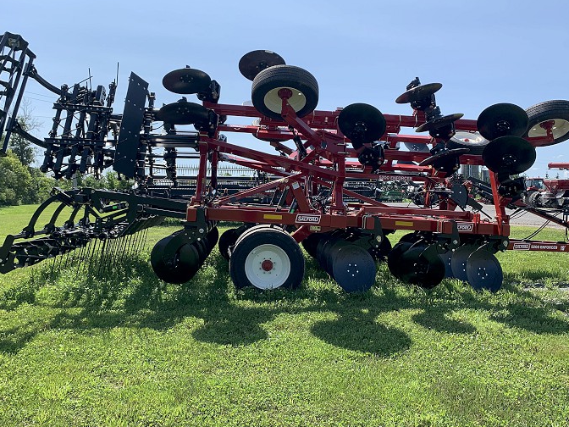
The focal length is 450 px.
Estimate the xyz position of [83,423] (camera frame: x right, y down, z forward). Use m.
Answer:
(-1.26, 1.32, 2.81)

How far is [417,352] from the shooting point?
4.03m

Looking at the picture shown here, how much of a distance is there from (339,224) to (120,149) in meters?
3.26

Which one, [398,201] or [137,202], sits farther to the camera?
[398,201]

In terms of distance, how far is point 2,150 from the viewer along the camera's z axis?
5.82 m

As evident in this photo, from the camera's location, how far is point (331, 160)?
716 cm

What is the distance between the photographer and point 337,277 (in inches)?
244

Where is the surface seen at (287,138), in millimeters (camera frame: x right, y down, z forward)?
(54, -1358, 8050)

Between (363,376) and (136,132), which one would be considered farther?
(136,132)

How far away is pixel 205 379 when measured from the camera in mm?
3415

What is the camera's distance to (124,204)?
7.39m

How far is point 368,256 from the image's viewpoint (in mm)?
6292

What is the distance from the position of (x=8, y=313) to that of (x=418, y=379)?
445 cm

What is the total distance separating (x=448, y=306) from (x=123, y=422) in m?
4.17

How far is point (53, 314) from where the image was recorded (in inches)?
198

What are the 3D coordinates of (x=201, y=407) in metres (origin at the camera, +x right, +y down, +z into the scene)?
(-0.55, 1.30, 2.99)

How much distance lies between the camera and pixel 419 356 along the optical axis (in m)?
3.95

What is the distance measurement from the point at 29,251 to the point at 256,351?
3.98m

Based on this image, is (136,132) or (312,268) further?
(312,268)

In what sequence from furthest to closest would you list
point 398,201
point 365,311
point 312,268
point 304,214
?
point 398,201
point 312,268
point 304,214
point 365,311

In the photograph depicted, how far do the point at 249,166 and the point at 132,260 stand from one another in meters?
2.75

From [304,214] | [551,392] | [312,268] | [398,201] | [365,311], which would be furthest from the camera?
[398,201]

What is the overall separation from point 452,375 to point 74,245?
5.68 m
